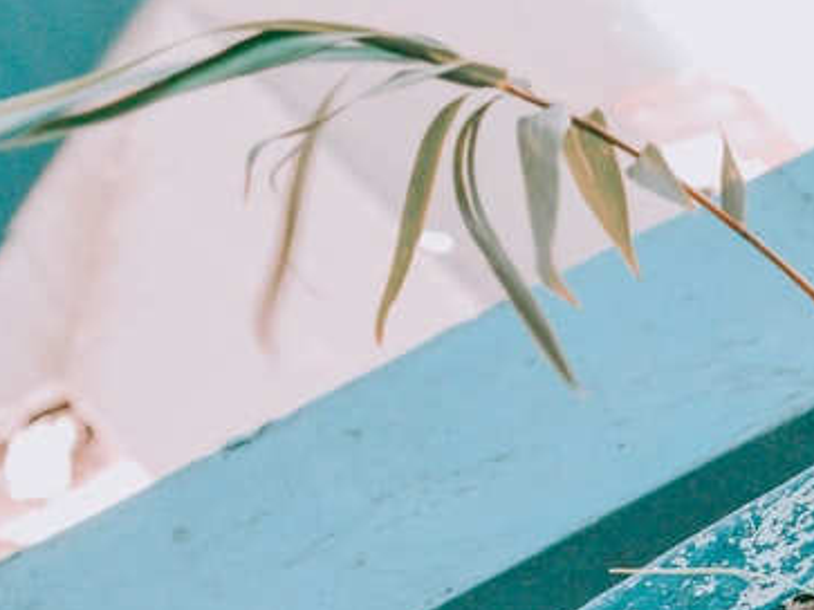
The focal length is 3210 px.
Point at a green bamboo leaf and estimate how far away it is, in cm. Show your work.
Location: (498, 250)
Endpoints: (456, 135), (572, 384)
Size in pixels = √((572 - 456)² + (384 - 135)²) = 275 px
True size ≈ 6.8 cm
Depth = focal length · true size / size in pixels = 3210 · 6.8 / 275 = 79.4 cm
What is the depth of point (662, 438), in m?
1.414
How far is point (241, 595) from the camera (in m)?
1.399
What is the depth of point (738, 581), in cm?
107.2
